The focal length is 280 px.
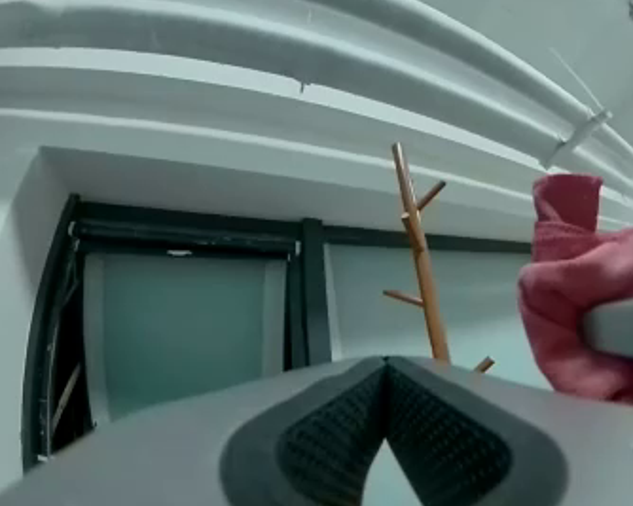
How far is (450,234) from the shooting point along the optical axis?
3.930 ft

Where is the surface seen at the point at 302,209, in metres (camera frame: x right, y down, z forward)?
(-0.052, -0.152, 1.005)

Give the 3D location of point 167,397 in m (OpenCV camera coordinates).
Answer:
(-0.482, 0.458, 0.859)

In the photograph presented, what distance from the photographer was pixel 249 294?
1025mm

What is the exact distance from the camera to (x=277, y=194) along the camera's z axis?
3.008 ft

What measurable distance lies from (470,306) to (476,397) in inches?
51.08

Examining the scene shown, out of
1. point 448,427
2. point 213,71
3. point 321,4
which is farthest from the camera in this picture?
point 213,71

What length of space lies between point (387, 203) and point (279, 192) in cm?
37.1

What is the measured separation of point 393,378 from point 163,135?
2.776ft

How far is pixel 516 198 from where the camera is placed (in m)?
1.058

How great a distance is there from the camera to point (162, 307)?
3.125 feet

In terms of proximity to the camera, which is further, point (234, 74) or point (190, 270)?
point (190, 270)

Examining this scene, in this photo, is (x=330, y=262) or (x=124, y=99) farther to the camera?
(x=330, y=262)

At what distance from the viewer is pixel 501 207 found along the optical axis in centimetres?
100.7

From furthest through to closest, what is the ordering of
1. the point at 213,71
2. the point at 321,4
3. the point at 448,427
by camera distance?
the point at 213,71 > the point at 321,4 > the point at 448,427

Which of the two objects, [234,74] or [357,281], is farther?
[357,281]

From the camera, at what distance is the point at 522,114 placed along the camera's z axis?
2.535ft

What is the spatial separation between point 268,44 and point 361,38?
239 mm

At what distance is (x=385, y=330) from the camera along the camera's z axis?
3.429ft

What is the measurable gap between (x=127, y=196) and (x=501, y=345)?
1.634 m

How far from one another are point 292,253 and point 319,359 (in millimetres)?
378

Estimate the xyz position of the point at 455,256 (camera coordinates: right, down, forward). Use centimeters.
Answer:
(65.9, 2.9, 125.7)

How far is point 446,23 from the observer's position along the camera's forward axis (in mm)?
513
